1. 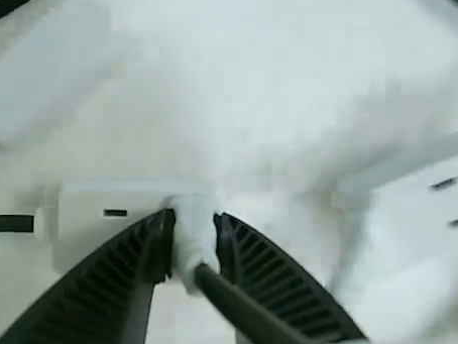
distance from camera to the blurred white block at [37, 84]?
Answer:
It's roughly 5.7 inches from the lens.
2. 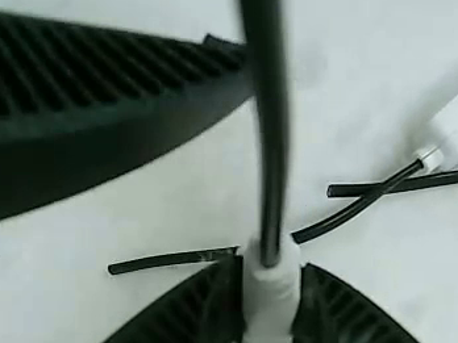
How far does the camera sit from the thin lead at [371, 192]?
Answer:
About 8.9 inches from the camera.
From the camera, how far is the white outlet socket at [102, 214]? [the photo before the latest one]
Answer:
The depth is 5.3 inches.
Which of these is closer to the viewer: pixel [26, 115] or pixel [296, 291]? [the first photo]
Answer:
Pixel [296, 291] is the nearer one.
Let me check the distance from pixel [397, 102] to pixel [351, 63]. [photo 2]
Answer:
approx 1.3 inches
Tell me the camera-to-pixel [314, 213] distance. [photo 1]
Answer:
6.4 inches, roughly.
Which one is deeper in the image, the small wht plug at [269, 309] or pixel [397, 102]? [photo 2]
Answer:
Pixel [397, 102] is further.
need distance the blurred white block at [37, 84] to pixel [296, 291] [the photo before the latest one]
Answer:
4.1 inches
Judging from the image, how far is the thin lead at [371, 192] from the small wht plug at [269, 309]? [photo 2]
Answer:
They're about 4.5 inches apart.
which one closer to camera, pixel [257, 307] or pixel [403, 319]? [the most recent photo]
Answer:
Pixel [257, 307] is the nearer one.
